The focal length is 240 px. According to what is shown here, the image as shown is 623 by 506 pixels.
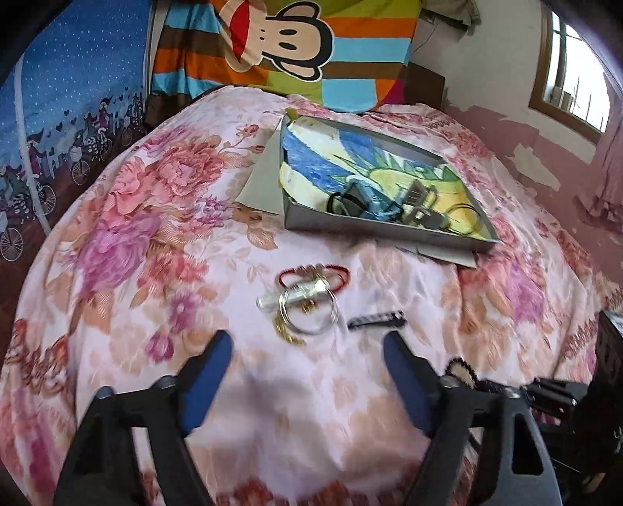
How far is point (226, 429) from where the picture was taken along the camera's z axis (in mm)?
120

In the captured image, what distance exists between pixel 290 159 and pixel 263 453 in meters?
0.319

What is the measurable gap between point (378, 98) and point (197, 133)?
1.110m

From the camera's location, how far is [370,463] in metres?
0.102

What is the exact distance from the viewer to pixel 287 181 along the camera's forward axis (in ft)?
0.776

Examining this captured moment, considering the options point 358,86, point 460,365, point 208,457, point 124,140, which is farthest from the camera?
point 358,86

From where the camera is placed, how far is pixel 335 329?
0.622 ft

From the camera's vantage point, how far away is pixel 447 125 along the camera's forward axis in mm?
1064

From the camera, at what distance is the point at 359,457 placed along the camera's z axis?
4.31 inches

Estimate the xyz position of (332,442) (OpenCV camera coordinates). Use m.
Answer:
(0.015, 0.106, 0.120)

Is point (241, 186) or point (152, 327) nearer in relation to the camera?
point (152, 327)

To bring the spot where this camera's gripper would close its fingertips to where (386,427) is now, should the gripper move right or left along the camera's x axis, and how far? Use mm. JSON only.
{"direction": "right", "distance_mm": 51}

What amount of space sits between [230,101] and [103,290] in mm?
502

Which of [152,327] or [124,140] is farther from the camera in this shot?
[124,140]

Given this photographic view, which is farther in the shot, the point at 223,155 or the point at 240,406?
the point at 223,155

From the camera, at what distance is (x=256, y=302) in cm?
18.4

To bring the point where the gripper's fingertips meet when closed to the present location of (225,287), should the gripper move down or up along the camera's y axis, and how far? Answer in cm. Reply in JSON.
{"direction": "up", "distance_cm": 2.2}

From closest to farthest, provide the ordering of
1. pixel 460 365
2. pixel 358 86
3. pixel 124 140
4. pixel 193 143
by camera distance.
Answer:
pixel 460 365, pixel 193 143, pixel 124 140, pixel 358 86

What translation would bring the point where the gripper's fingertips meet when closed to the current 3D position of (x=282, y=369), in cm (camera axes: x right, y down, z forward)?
(-1.7, 3.0, 1.9)

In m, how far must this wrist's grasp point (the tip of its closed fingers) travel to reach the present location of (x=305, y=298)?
0.068

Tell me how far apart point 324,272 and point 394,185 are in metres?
0.225

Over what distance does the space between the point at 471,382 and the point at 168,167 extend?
44.2 cm

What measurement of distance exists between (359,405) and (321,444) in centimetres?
4.1

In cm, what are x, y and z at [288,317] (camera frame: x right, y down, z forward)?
(-1.5, 3.5, 18.3)

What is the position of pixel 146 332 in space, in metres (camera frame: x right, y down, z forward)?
(-0.115, 0.043, 0.138)

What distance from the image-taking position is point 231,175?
28.6 cm

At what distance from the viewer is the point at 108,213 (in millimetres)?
192
